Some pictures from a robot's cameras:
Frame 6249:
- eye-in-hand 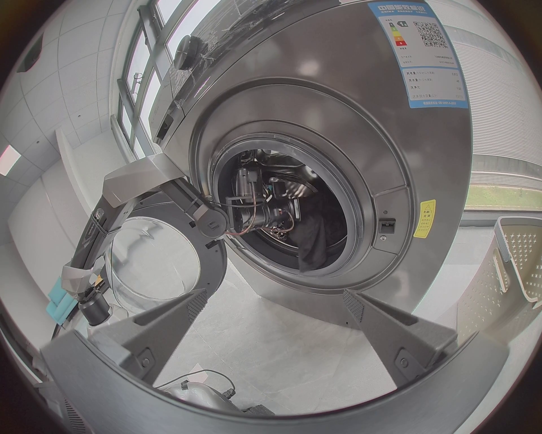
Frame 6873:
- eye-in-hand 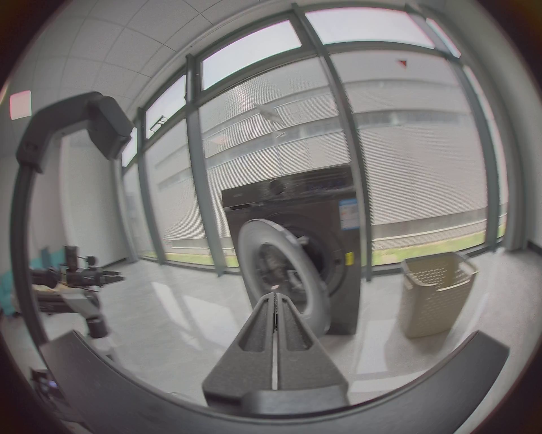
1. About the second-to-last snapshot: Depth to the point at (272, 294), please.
approximately 53.7 cm
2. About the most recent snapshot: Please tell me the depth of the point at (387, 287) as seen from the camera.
approximately 81.6 cm
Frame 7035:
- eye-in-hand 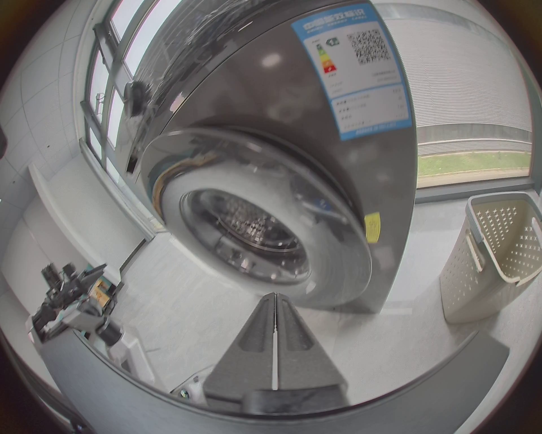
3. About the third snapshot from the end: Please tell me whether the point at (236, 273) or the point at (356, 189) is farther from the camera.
the point at (236, 273)
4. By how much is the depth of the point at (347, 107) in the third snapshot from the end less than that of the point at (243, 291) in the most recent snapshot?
64.3 cm
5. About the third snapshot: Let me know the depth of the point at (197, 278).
approximately 102.6 cm
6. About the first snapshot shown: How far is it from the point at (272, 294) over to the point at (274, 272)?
approximately 20.2 cm
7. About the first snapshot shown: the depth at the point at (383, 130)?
approximately 10.3 cm
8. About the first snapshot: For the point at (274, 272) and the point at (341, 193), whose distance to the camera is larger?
the point at (274, 272)
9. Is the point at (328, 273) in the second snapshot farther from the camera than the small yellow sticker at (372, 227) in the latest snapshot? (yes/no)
yes
